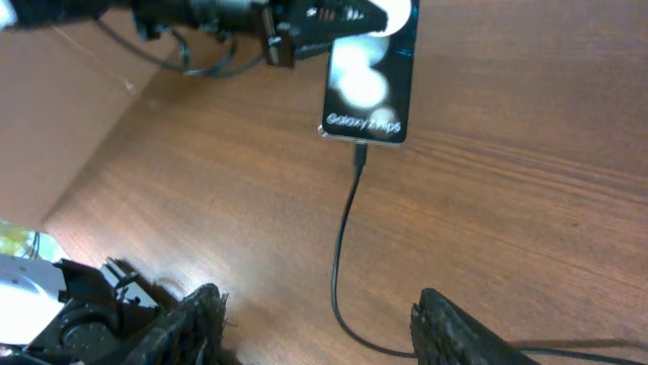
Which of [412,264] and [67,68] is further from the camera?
[67,68]

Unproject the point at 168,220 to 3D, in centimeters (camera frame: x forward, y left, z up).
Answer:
(56.1, 26.1, -6.7)

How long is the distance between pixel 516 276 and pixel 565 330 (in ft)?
0.17

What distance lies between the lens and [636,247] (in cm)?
27.6

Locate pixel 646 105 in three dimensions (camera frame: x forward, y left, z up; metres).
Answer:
(0.324, -0.323, 0.075)

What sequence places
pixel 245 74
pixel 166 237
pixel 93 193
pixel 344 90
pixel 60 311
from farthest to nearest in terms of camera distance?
pixel 93 193
pixel 245 74
pixel 166 237
pixel 60 311
pixel 344 90

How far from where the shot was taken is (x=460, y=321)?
71 mm

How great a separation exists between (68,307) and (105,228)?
37.1 cm

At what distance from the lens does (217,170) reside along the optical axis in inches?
22.31

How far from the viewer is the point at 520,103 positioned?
0.38m

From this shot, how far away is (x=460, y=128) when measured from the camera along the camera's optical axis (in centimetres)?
40.2

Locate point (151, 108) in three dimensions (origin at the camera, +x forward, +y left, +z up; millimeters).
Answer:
(790, 410, 174)

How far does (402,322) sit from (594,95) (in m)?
0.32

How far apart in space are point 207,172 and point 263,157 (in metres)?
0.12

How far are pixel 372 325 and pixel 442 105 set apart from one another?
284 millimetres

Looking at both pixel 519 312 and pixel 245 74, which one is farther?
pixel 245 74

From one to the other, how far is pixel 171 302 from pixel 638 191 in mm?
556

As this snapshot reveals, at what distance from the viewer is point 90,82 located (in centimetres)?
77.4

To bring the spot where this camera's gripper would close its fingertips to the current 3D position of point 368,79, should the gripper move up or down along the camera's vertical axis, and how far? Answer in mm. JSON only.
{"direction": "up", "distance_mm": 119}

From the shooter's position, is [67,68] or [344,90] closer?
[344,90]

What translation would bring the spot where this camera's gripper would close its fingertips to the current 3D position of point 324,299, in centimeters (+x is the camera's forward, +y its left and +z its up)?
(27.9, -0.4, -10.0)

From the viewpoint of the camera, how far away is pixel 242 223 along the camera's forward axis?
483mm

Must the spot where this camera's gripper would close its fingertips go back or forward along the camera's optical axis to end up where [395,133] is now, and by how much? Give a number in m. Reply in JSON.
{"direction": "forward", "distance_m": 0.176}

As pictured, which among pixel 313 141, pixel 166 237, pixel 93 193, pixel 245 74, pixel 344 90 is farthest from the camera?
pixel 93 193

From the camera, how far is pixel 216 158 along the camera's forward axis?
0.58m

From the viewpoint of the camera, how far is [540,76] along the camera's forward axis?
0.39m

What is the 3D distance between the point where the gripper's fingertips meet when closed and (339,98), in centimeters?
20.5
